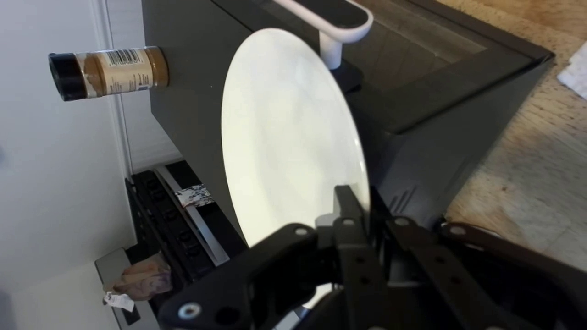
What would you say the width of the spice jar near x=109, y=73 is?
~1.7 in.
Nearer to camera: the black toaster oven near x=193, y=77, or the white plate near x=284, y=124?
The white plate.
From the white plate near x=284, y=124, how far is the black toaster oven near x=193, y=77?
~6.1 in.
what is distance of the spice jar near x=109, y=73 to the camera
~12.8 in.
